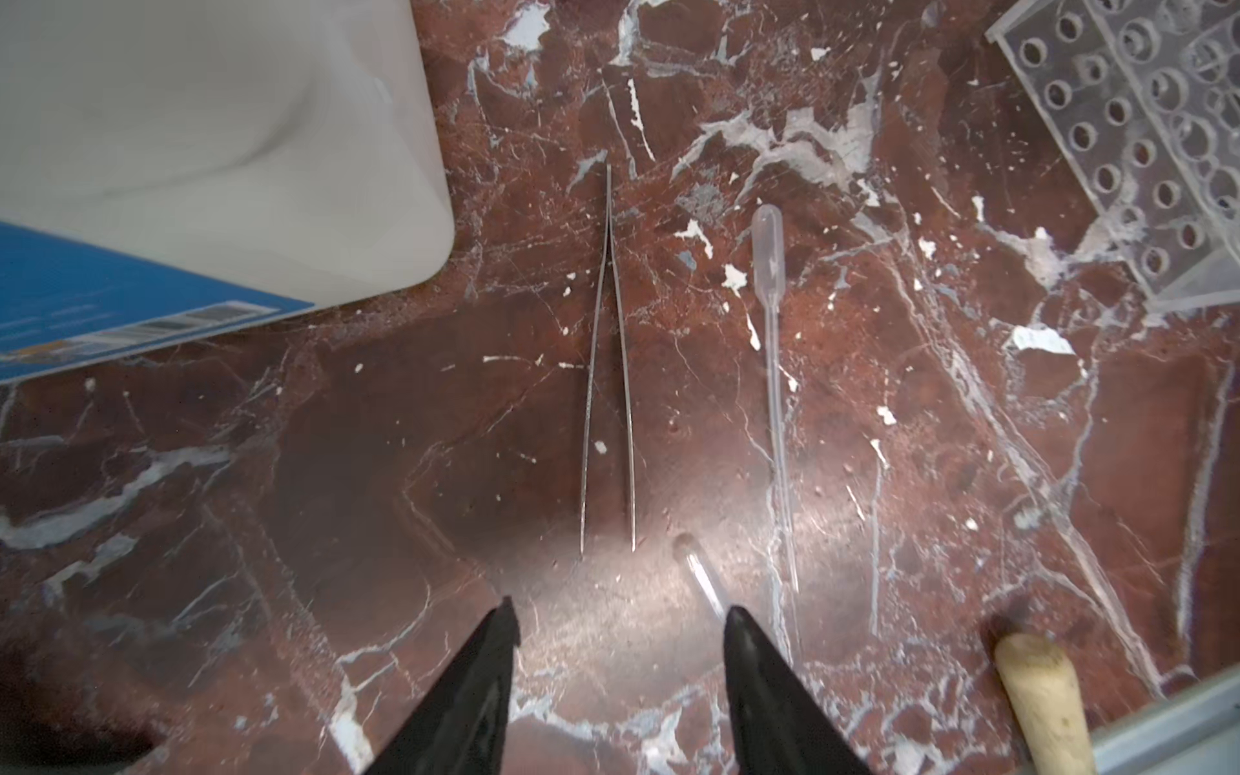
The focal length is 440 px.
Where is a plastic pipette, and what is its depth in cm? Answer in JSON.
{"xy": [768, 219], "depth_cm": 16.9}
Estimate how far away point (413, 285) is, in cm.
17.0
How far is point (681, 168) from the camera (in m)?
0.18
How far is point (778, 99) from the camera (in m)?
0.18
